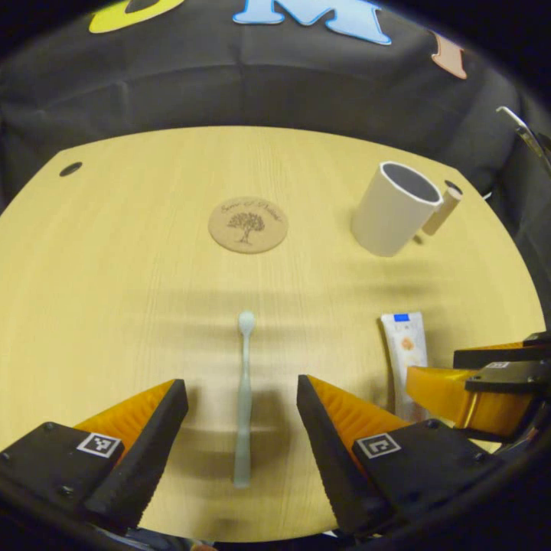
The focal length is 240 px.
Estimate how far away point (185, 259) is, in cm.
25.3
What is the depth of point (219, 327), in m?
0.21
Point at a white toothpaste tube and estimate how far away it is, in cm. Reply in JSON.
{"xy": [402, 324], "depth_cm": 19.7}
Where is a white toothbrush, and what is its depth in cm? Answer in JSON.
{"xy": [246, 318], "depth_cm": 21.5}
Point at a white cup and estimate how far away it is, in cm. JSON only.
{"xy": [402, 197], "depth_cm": 19.5}
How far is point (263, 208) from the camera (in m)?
0.30
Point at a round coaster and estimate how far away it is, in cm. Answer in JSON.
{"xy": [246, 224], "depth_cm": 27.8}
